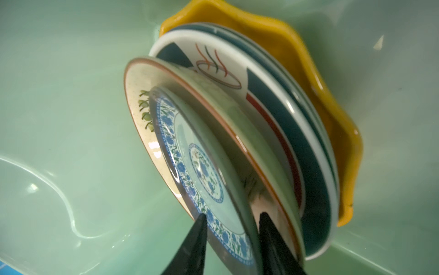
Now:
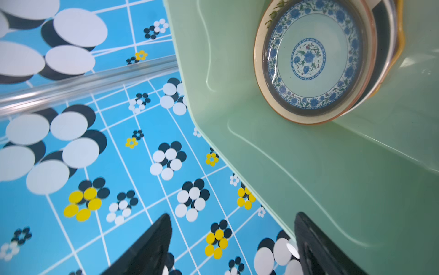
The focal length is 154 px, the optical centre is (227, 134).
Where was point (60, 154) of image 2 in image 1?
out of view
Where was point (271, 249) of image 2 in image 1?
out of view
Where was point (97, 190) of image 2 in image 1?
out of view
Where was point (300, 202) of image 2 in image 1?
out of view
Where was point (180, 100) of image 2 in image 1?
hidden
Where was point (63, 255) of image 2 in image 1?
out of view
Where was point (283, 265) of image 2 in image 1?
out of view
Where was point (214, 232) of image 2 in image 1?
out of view
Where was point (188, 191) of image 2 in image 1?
out of view
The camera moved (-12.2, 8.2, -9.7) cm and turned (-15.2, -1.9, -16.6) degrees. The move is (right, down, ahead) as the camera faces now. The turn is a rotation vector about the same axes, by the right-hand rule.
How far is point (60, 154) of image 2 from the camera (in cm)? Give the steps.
Same point in image 1: out of view, so can't triangulate
Depth by eye ≈ 39.5 cm
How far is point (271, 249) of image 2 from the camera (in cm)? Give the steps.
Same point in image 1: out of view, so can't triangulate
Depth by eye ≈ 52.4 cm
